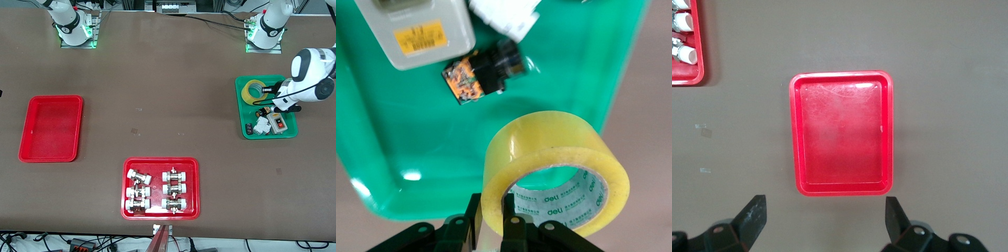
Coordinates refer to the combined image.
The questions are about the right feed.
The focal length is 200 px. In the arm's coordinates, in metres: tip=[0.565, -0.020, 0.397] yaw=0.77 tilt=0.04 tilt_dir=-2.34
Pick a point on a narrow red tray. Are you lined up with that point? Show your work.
Narrow red tray: at (843, 76)
Going straight down, the gripper lands at: (842, 131)
Offset right in the picture ≈ 0.005 m
Offset up in the picture ≈ 0.146 m
Picture right, in the arm's axes = (cos(yaw), sin(yaw)) = (cos(0.77), sin(0.77)) = (0.718, 0.696)
Picture up, in the arm's axes = (-sin(yaw), cos(yaw)) = (-0.696, 0.718)
Move = offset right × picture right + offset up × picture up = 0.005 × (0.718, 0.696) + 0.146 × (-0.696, 0.718) = (-0.098, 0.108) m
Target = tip + move = (0.565, -0.020) + (-0.098, 0.108) = (0.467, 0.088) m
Length of the move = √((-0.098)² + 0.108²) = 0.146 m
Lined up (within 0.02 m)? 0.146 ≥ 0.02, so no
